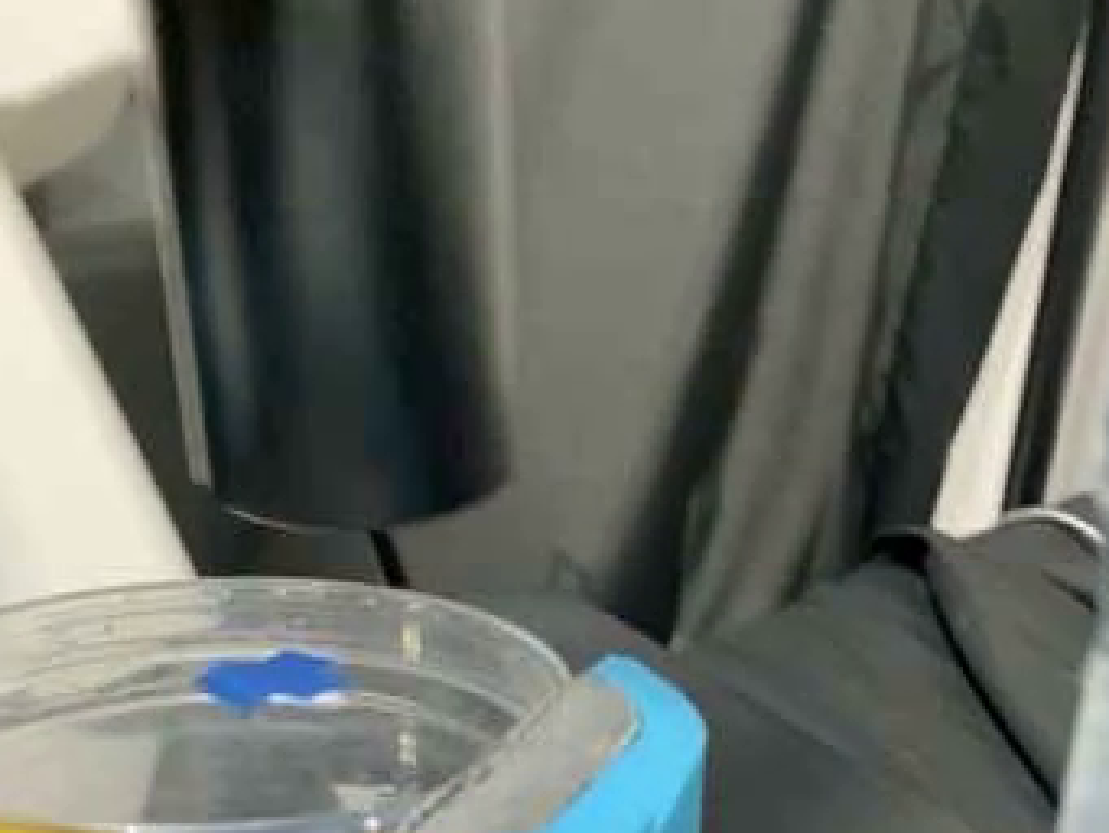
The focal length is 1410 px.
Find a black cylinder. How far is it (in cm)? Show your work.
Pixel: (333, 89)
Opposite edges: (177, 249), (508, 226)
Size in the image = sqrt((508 - 177)^2 + (249 - 226)^2) = 332 px
Real size: about 4.2 cm
Distance = focal length * real size / size in the image = 1410 * 4.2 / 332 = 17.8 cm
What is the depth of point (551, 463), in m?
0.959
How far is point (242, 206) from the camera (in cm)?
17.4
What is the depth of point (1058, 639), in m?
0.671
